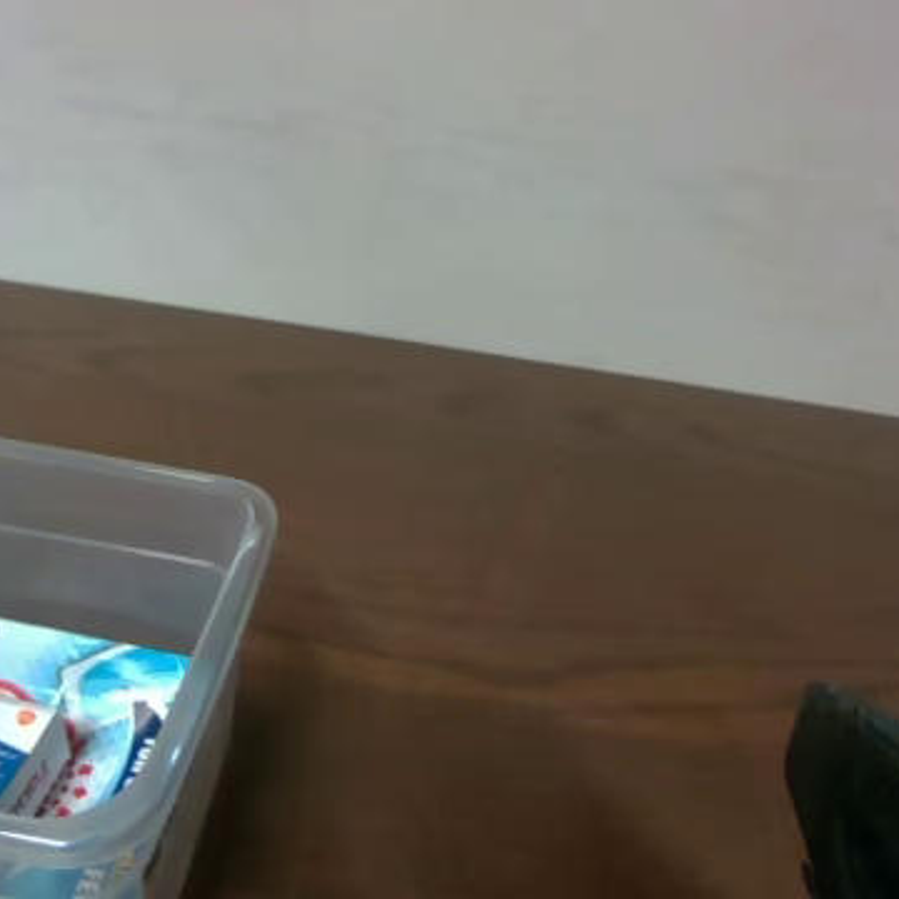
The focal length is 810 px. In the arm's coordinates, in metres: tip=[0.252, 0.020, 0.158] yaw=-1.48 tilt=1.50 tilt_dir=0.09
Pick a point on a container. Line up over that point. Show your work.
Container: at (76, 540)
Where the gripper would land: below the image
Error right in the image ≈ -0.102 m
Error up in the image ≈ 0.159 m
Image right, in the arm's axes = (cos(yaw), sin(yaw)) = (cos(-1.48), sin(-1.48)) = (0.091, -0.996)
Image up, in the arm's axes = (-sin(yaw), cos(yaw)) = (0.996, 0.091)
Move = error right × image right + error up × image up = -0.102 × (0.091, -0.996) + 0.159 × (0.996, 0.091) = (0.149, 0.116) m
Target = tip + move = (0.252, 0.020) + (0.149, 0.116) = (0.401, 0.136) m
Distance to move = √(0.149² + 0.116²) = 0.189 m
Lined up to begin with (within 0.02 m)? 0.189 ≥ 0.02, so no
